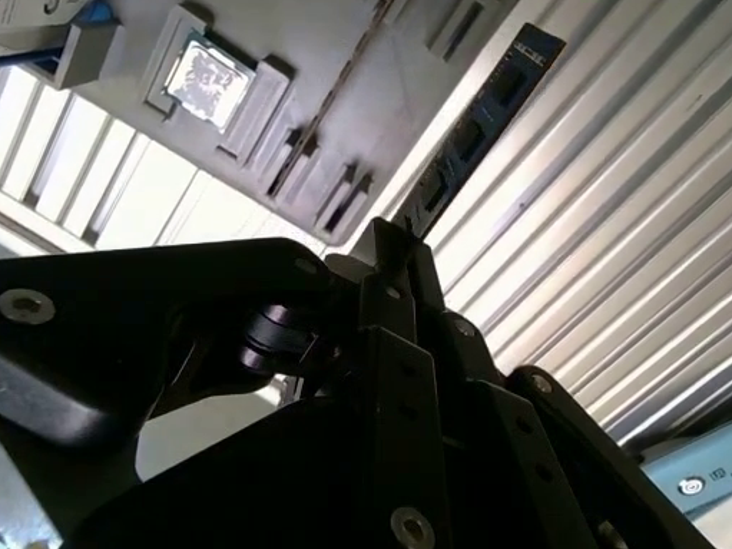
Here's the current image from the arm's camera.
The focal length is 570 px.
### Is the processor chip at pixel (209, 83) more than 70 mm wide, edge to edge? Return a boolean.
False

